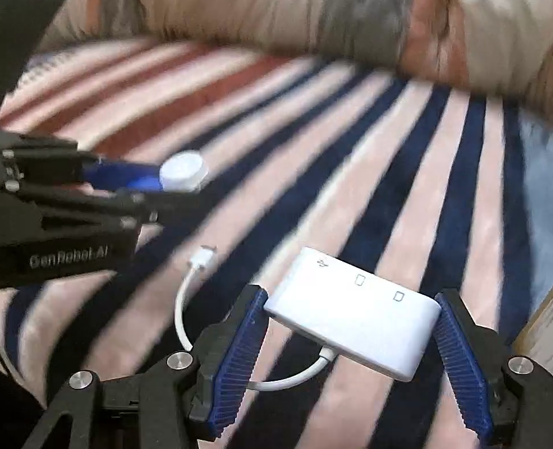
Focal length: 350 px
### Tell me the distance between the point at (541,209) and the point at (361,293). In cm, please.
About 31.5 cm.

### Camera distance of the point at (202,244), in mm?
Its depth is about 270 mm.

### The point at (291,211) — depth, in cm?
Depth: 29.8 cm.

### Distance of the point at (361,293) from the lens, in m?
I'd estimate 0.111 m.

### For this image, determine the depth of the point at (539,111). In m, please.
I'd say 0.502 m.

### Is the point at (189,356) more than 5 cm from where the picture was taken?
yes

